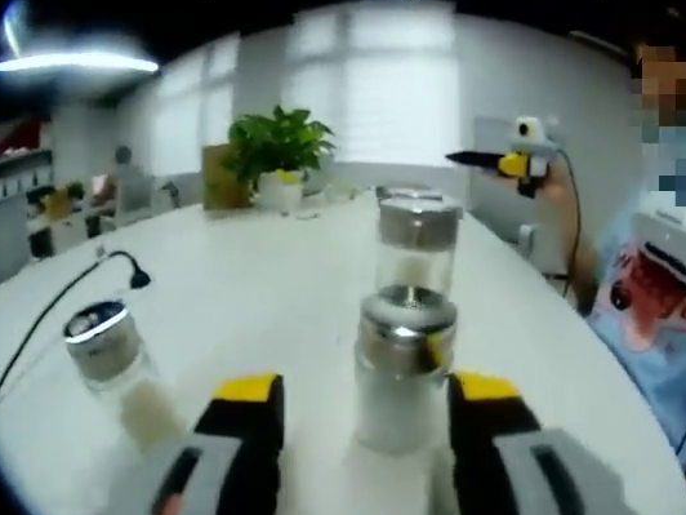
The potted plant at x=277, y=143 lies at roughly 83 centimeters from the camera.
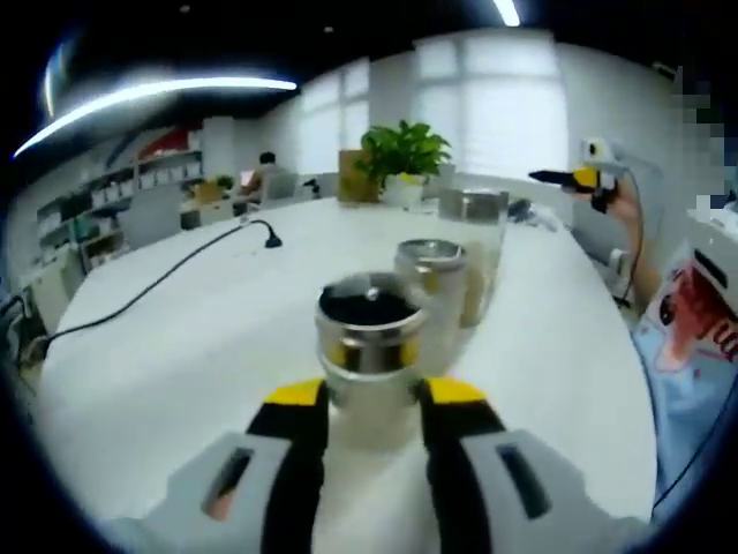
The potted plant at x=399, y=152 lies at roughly 86 centimeters from the camera.
